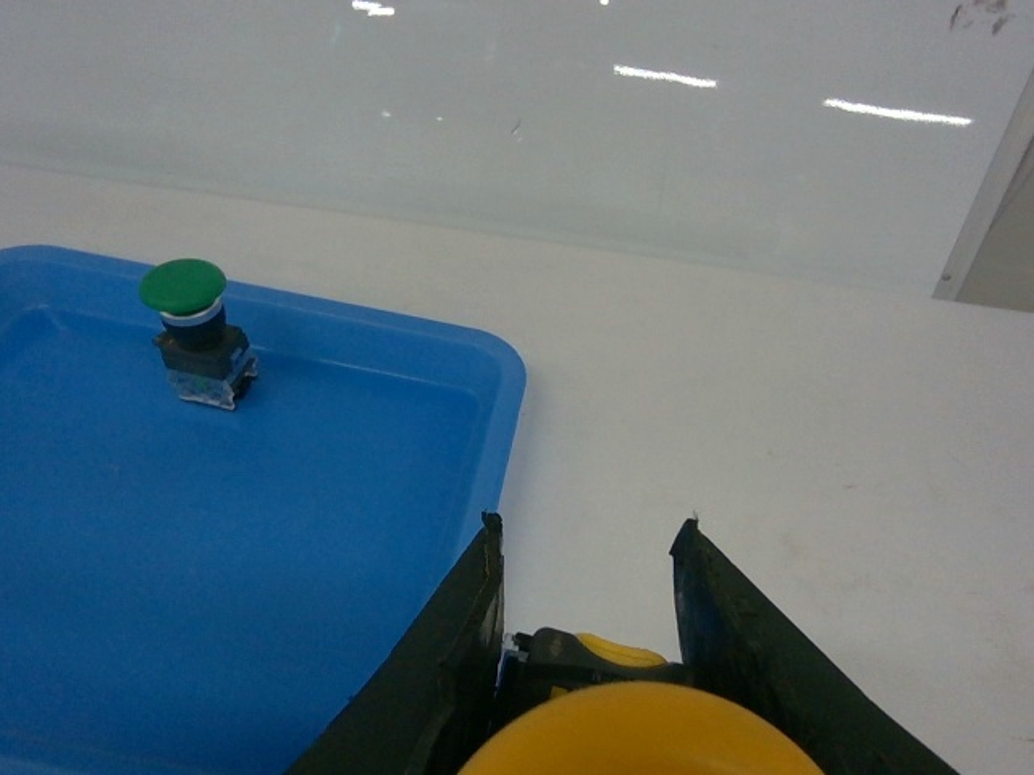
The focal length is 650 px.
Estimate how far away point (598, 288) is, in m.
0.469
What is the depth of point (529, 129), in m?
0.481
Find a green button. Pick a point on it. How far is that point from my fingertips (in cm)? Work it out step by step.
Where the fingertips would meet: pixel (589, 551), depth ≈ 10.1 cm
Green button: pixel (184, 286), depth ≈ 29.8 cm
Ahead = object depth - fingertip depth = 29.8 - 10.1 = 19.7 cm
Right of the fingertips ≈ -17.0 cm
Down from the fingertips ≈ -7.8 cm
Straight-line distance = sqrt(ahead^2 + right^2 + down^2) = sqrt(19.7^2 + (-17.0)^2 + (-7.8)^2) = 27.2 cm
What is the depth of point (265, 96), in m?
0.476
